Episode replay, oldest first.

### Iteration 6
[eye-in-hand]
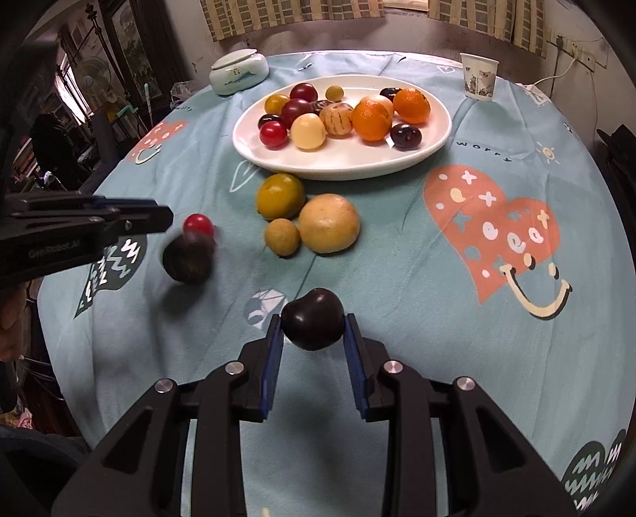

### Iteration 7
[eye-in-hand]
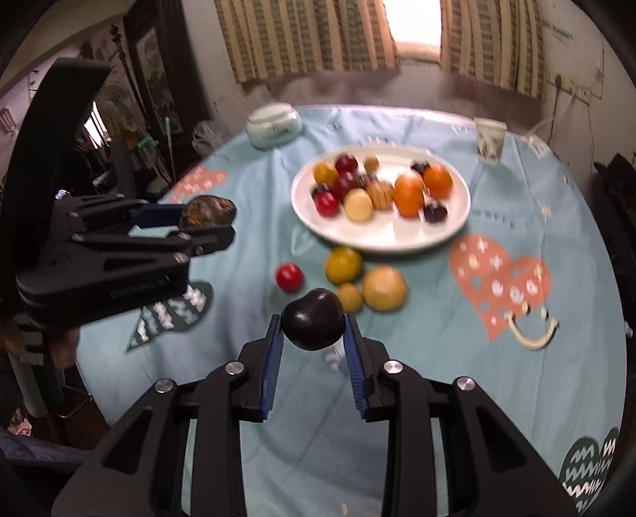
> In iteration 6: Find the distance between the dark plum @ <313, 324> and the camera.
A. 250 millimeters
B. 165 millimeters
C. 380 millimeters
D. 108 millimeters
D
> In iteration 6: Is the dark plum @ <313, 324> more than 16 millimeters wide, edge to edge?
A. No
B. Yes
B
